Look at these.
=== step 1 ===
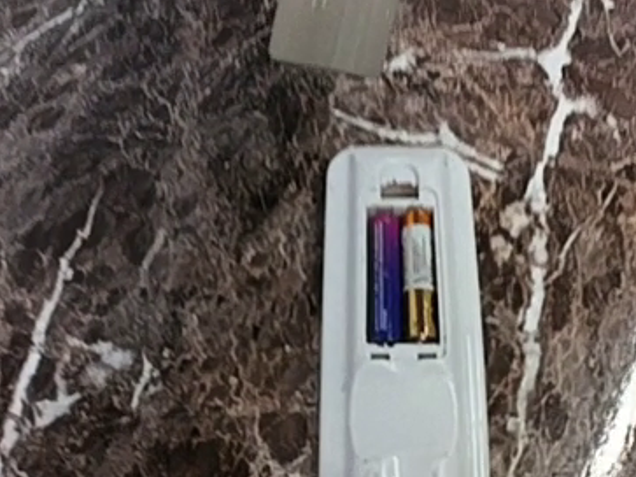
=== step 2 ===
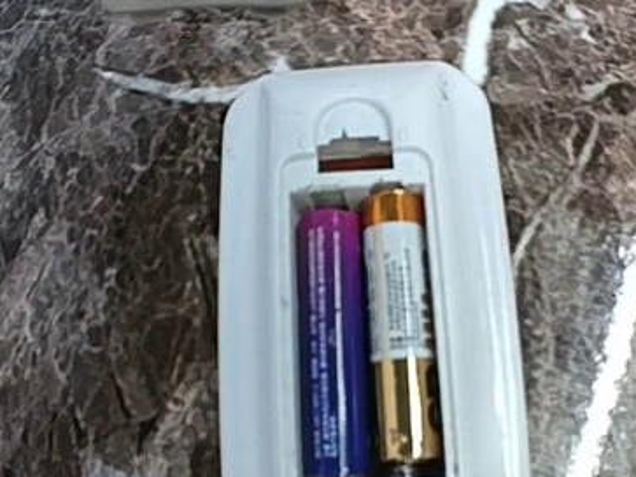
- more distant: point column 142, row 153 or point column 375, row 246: Point column 142, row 153.
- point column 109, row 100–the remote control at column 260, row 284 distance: 7 centimetres.
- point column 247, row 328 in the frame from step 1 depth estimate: 20 centimetres.
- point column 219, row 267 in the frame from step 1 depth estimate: 21 centimetres.
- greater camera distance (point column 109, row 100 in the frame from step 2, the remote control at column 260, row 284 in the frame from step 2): Point column 109, row 100 in the frame from step 2.
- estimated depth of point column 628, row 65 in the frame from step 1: 24 centimetres.
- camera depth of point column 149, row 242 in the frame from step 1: 22 centimetres.
